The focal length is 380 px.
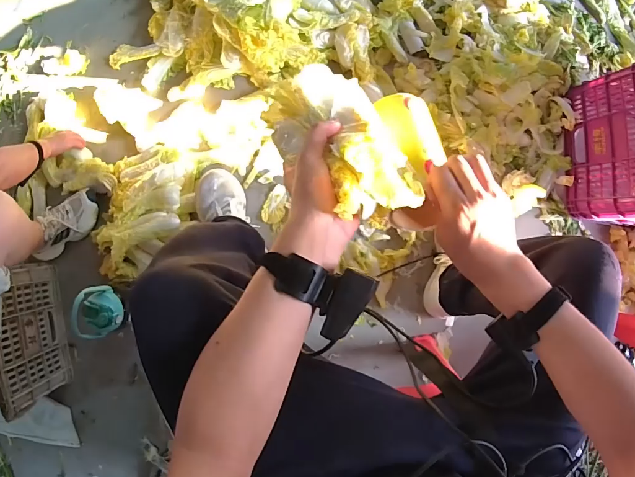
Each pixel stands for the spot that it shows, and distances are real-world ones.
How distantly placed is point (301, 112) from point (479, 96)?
70.6 centimetres

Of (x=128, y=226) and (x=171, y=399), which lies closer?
(x=171, y=399)

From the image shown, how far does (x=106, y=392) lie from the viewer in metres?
0.940

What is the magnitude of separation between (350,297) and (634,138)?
834 mm

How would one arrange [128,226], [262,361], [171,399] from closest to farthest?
[262,361], [171,399], [128,226]

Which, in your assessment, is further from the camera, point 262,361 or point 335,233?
point 335,233

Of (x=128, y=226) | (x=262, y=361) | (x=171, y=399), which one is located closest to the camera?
(x=262, y=361)

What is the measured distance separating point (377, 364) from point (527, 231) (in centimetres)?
55.9

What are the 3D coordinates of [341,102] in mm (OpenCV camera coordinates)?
(22, -151, 401)

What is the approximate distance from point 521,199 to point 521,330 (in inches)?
27.15

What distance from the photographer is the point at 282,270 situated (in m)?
0.341

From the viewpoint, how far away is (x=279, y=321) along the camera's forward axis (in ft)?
1.082

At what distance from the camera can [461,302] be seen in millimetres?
776

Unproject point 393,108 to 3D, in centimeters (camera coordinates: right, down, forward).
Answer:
(9.5, -17.3, 47.3)

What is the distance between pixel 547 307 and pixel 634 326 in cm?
84.0

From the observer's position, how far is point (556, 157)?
89.3 cm

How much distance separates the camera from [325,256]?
35.9 cm

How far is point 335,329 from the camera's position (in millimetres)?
355

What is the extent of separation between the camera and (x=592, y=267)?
37.5cm

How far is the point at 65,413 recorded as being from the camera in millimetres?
927

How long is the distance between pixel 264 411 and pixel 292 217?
0.183m

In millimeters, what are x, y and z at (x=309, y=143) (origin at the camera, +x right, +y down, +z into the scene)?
(-9, -94, 371)

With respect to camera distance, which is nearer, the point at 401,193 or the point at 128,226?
the point at 401,193
